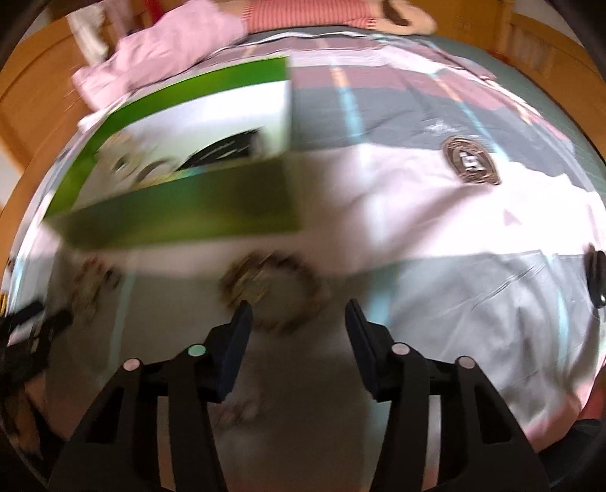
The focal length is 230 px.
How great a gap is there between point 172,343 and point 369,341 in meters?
0.134

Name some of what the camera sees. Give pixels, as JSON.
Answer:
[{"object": "dark bead bracelet", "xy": [273, 291]}]

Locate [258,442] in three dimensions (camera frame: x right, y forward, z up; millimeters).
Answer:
(-25, 104, -120)

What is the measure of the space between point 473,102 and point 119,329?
56.9 centimetres

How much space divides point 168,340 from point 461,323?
0.207 meters

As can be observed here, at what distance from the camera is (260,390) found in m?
0.121

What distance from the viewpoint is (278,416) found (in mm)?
112

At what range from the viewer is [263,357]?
0.432 ft

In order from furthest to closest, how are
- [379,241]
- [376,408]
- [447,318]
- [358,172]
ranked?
[358,172]
[379,241]
[447,318]
[376,408]

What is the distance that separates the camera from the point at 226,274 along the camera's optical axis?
0.525ft

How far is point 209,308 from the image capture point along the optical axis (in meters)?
0.149

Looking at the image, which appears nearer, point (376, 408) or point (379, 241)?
point (376, 408)

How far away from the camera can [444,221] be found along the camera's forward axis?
0.160 meters

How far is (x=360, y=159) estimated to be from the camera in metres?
0.202

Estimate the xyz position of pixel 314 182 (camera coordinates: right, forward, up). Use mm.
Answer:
(12, 192, 54)

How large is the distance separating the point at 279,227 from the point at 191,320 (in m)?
0.092

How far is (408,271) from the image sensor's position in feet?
0.484

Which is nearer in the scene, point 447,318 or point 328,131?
point 447,318
